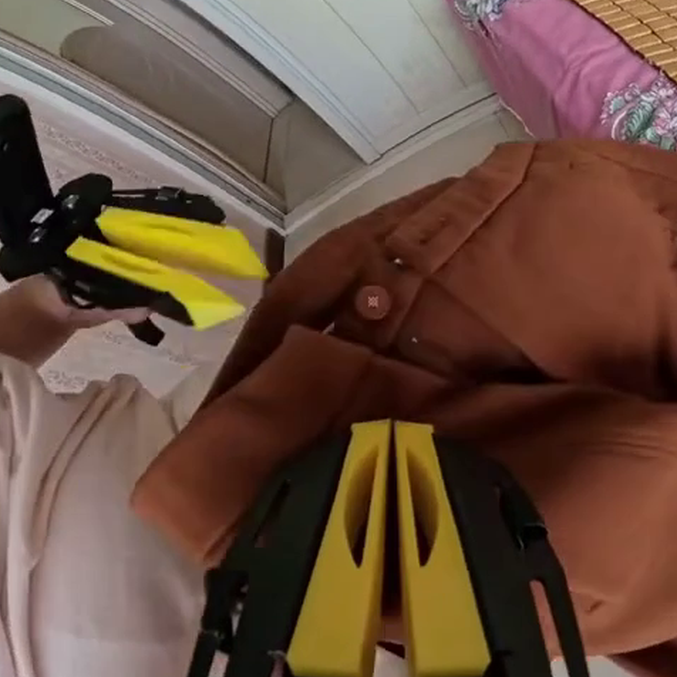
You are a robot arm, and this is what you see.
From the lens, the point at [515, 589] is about 6 cm away.
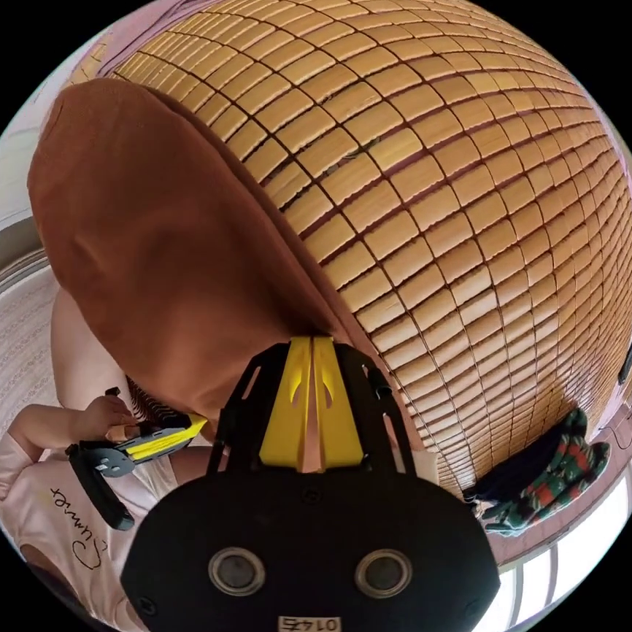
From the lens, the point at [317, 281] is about 13 cm away.
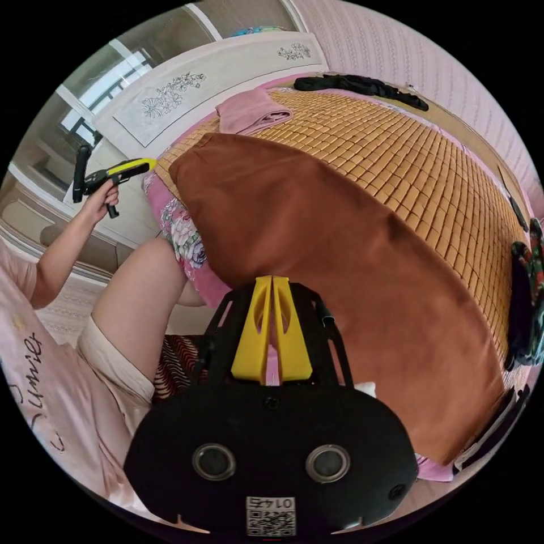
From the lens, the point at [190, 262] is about 29 cm away.
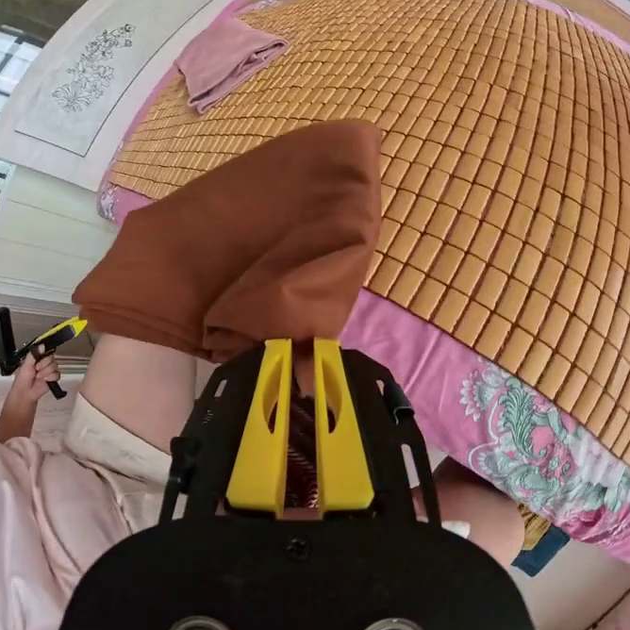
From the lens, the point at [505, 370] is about 19 cm away.
